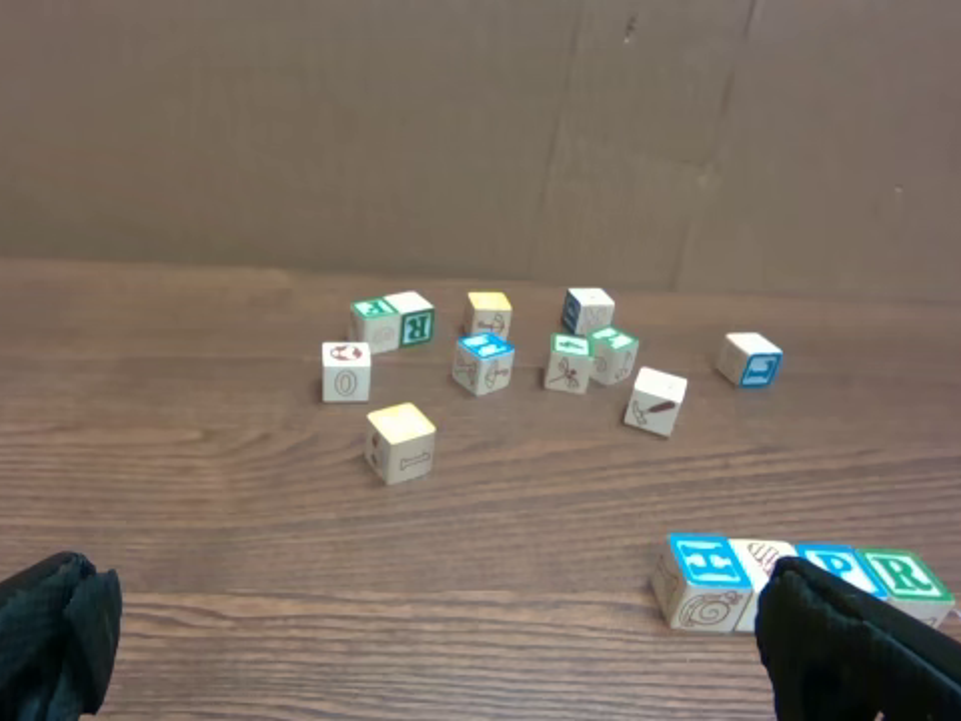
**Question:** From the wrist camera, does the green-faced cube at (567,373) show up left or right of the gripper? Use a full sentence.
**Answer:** The green-faced cube at (567,373) is positioned to the gripper's right.

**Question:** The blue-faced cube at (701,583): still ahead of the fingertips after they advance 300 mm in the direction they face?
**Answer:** nope

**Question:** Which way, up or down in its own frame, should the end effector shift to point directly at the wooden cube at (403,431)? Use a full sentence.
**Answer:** To aim directly at the wooden cube at (403,431), the end effector must shift, in its own frame, down.

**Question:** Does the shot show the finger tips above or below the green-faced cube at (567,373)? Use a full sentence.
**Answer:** The finger tips appear below the green-faced cube at (567,373) in the shot.

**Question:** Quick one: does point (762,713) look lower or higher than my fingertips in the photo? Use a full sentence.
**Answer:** Point (762,713) is lower in the photo.

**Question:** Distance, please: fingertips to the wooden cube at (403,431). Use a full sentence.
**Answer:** The Euclidean distance from the gripper fingertips to the wooden cube at (403,431) is 263 mm.

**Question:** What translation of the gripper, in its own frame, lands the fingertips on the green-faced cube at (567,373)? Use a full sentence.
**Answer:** In the end effector's own frame, reaching the green-faced cube at (567,373) takes a move of 105 mm right, 136 mm down and 338 mm forward.

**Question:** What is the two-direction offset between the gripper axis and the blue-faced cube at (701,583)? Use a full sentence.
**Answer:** In the gripper's own frame, pointing the fingers straight at the blue-faced cube at (701,583) calls for a shift of 124 mm right and 139 mm down.

